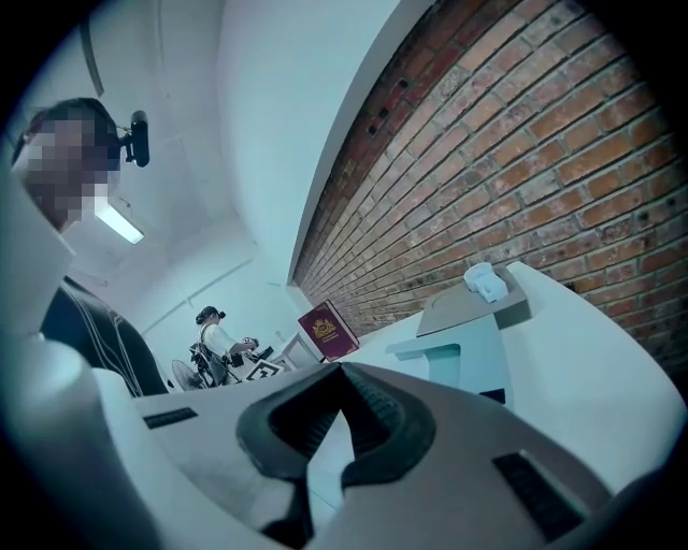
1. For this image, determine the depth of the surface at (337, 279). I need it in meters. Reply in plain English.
Roughly 1.28 m from the viewpoint.
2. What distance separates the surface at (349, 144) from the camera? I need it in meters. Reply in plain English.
Roughly 0.55 m.
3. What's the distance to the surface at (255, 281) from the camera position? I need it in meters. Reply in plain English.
2.24 m.
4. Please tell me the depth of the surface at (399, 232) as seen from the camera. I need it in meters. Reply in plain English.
That's 0.63 m.
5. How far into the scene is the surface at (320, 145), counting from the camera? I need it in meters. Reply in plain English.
About 0.49 m.
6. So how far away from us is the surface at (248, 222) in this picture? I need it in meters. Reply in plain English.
Close to 2.05 m.
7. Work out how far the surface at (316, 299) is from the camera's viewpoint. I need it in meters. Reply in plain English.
Its depth is about 2.01 m.
